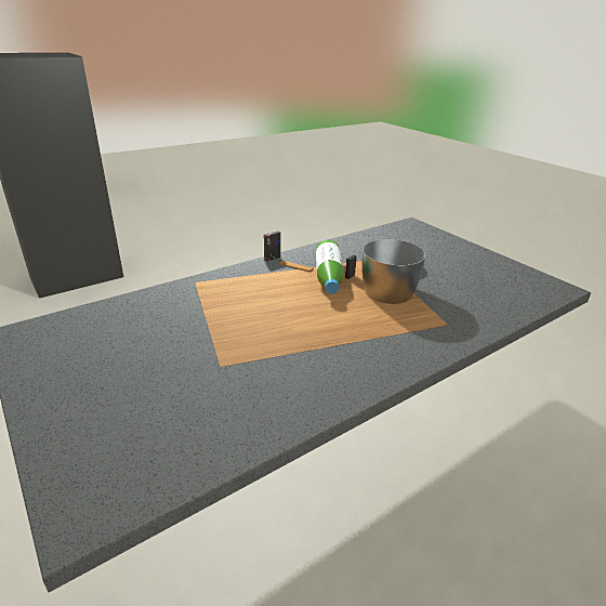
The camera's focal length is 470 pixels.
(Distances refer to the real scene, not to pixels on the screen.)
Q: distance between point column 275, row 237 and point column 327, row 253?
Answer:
15.9 cm.
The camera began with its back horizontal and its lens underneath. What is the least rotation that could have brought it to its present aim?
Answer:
59°.
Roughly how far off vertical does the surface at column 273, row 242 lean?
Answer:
0°.
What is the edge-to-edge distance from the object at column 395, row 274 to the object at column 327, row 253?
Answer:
4.2 cm.
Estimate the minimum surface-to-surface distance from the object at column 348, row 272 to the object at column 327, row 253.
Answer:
0.8 cm.
